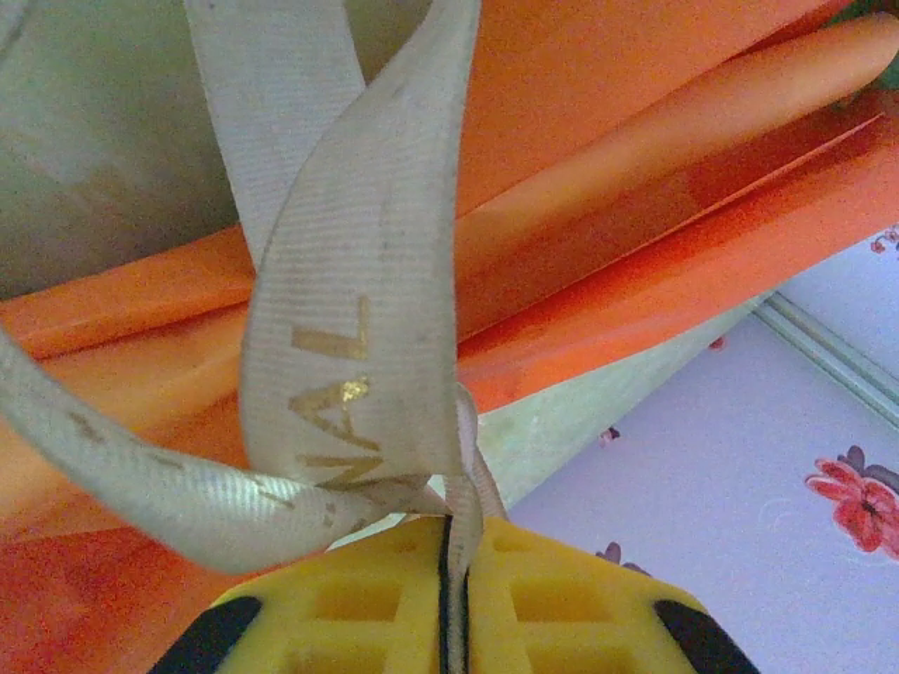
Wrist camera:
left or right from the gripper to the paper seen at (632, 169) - Right.
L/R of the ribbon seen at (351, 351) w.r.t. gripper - Left.
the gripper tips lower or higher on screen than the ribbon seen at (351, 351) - Lower.
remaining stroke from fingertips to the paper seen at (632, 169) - 0.06 m.
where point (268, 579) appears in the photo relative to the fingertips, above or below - Below.
